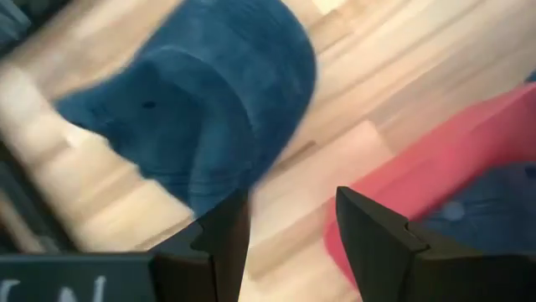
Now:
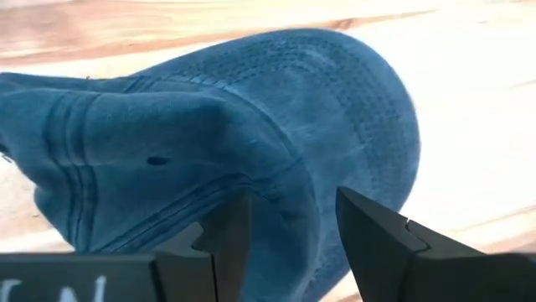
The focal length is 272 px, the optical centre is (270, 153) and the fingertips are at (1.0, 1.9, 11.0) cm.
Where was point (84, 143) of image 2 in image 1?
[105, 107]
